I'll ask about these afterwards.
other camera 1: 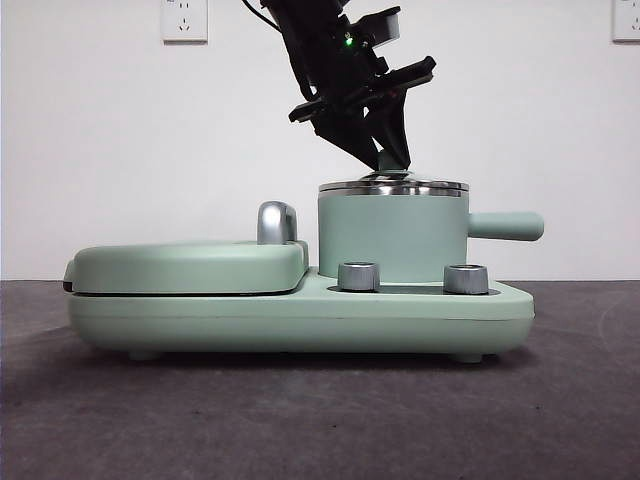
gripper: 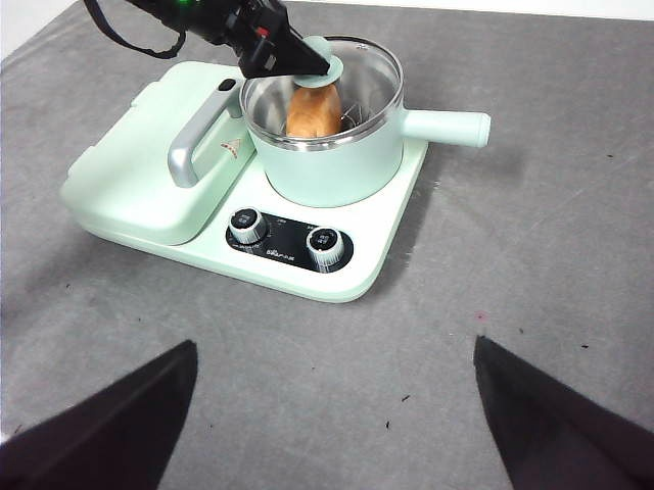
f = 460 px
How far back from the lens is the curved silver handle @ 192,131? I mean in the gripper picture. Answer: About 46.0 centimeters
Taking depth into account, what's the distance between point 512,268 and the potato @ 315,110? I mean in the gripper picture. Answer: About 24.8 centimeters
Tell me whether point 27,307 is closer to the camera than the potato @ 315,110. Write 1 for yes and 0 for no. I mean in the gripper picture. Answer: 0
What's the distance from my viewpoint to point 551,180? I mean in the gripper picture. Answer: About 51.9 centimeters
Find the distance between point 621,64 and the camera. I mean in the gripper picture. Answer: About 61.6 centimeters
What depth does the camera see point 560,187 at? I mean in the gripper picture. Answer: About 51.1 centimeters
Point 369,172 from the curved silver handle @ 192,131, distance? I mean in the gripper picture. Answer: About 18.1 centimeters
